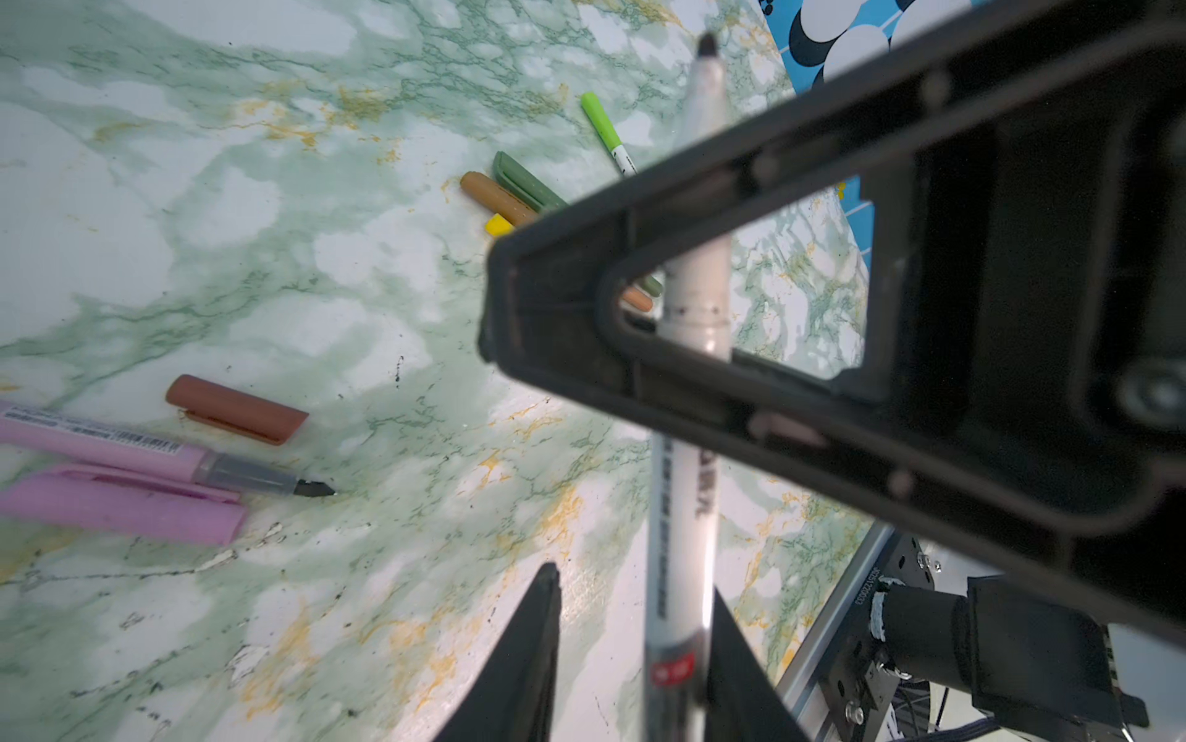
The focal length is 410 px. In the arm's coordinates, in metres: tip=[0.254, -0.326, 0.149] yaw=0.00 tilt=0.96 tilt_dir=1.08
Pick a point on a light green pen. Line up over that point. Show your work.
Light green pen: pixel (603, 128)
Going straight down, the gripper lands at: (454, 542)
Offset right in the picture ≈ 0.070 m
Offset up in the picture ≈ 0.261 m
Picture right, in the arm's axes = (cos(yaw), sin(yaw)) = (cos(0.00), sin(0.00)) = (1.000, 0.000)
Picture up, in the arm's axes = (-sin(yaw), cos(yaw)) = (0.000, 1.000)
Move = offset right · picture right + offset up · picture up = 0.070 · (1.000, 0.000) + 0.261 · (0.000, 1.000) = (0.070, 0.261) m
Goal = tip + move = (0.254, -0.326) + (0.070, 0.261) = (0.324, -0.065) m
Length of the move = √(0.070² + 0.261²) = 0.270 m
Lined up already (within 0.02 m)? 0.270 ≥ 0.02, so no
